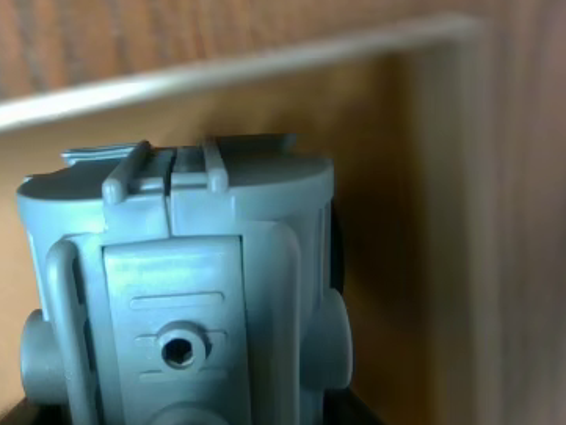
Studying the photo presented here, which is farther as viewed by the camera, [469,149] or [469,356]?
[469,356]

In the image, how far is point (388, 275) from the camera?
0.221 m

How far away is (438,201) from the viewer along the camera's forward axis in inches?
8.89

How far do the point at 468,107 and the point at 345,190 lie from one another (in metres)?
0.064

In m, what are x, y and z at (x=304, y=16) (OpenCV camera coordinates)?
(0.007, -0.068, 0.183)

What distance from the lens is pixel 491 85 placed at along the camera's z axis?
22.7 centimetres

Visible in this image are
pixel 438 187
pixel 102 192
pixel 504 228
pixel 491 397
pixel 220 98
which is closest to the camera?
pixel 102 192

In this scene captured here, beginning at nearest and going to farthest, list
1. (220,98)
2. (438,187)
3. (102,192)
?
(102,192), (220,98), (438,187)

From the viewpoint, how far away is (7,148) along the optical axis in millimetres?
144

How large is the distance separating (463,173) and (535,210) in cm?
5.0

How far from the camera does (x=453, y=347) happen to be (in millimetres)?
247

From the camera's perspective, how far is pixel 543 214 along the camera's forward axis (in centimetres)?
25.8

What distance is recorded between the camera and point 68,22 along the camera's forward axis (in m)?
0.147

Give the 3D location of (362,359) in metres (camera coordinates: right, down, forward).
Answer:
(0.033, 0.063, 0.224)

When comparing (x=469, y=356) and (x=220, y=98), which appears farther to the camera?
(x=469, y=356)

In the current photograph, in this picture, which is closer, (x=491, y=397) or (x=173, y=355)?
(x=173, y=355)

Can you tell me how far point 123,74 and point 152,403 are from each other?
0.116 meters

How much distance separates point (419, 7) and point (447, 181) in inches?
2.73

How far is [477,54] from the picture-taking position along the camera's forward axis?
0.221m

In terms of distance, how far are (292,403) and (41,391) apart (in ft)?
0.124

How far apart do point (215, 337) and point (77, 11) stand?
0.401 ft

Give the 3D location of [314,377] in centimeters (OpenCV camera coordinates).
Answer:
(0.5, 2.6, 8.0)

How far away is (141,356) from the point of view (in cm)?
6.9
